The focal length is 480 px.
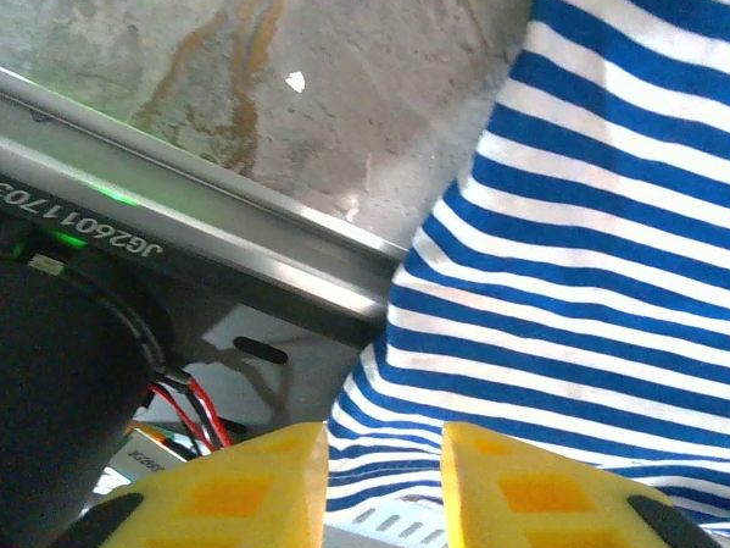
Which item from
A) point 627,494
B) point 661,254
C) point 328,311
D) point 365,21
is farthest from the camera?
point 328,311

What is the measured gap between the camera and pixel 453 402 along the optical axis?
0.141 m

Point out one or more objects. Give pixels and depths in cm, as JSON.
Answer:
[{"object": "striped cloth", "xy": [591, 217], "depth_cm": 10.6}]

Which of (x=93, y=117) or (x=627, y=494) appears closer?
(x=627, y=494)

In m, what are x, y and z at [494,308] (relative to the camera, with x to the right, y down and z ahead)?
(0.033, 0.009, 0.123)

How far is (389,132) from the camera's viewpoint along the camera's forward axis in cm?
10.0

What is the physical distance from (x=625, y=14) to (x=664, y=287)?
0.218ft

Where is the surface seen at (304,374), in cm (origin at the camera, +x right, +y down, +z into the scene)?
(-1.8, 3.0, 14.3)

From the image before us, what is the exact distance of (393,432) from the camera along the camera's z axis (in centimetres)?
15.6

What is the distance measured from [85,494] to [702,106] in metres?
0.147

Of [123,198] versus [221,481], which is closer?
[221,481]

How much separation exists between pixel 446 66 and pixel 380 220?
0.123 feet

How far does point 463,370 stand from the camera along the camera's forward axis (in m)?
0.135

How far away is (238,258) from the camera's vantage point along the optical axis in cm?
12.6

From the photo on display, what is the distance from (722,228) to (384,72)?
8.4 cm

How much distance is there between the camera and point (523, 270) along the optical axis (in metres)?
0.114

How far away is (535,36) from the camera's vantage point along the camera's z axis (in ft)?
0.276

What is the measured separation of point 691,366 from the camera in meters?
0.131
